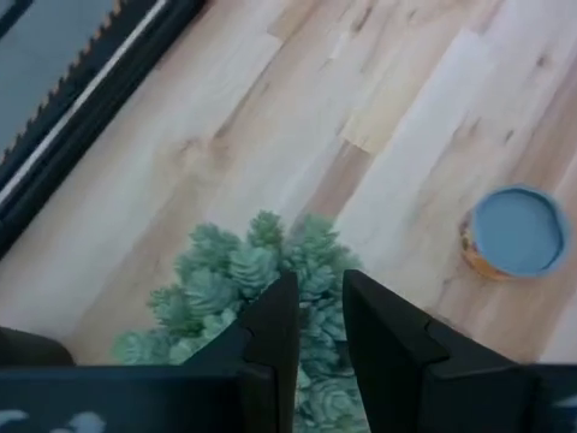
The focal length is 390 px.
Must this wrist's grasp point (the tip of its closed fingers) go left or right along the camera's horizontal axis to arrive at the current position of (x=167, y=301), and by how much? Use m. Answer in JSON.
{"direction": "left", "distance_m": 0.074}

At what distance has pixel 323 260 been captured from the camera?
0.630 feet

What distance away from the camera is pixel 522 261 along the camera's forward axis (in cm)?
27.0

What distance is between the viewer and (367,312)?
8.2 centimetres

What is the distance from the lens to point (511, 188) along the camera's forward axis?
280mm

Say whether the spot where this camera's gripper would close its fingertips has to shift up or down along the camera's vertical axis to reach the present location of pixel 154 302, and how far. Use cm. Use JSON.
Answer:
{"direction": "down", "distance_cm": 2.7}

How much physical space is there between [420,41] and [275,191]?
192mm

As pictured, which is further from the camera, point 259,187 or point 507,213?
point 259,187

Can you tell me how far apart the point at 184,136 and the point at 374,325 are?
31.0 centimetres

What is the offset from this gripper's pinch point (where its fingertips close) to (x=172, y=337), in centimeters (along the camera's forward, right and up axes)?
(7.9, -6.6, -3.9)

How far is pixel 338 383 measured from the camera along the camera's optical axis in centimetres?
17.8

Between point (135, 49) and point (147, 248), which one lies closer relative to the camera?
point (147, 248)

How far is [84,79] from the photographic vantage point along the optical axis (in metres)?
0.359

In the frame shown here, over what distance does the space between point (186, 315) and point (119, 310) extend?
0.145 m

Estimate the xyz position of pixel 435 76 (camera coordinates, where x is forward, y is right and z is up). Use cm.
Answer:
(34.4, 13.0, 12.3)

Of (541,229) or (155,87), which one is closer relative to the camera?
(541,229)

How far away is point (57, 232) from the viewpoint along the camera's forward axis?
338mm

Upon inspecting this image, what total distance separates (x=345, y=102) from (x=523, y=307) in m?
0.216

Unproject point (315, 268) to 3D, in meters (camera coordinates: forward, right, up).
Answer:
(0.189, 0.013, -0.025)

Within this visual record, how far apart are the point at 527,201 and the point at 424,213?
0.071 meters

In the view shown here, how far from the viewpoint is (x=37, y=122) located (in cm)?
34.8

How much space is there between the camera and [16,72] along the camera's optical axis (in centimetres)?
150.7

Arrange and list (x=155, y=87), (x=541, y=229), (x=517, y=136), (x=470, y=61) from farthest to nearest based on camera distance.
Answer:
(x=155, y=87) > (x=470, y=61) > (x=517, y=136) > (x=541, y=229)

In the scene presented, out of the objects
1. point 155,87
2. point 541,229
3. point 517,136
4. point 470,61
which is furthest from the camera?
point 155,87

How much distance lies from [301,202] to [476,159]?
0.148 meters

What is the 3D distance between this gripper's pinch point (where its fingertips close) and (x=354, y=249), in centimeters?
20.4

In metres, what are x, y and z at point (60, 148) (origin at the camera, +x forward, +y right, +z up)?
(0.341, -0.202, 0.060)
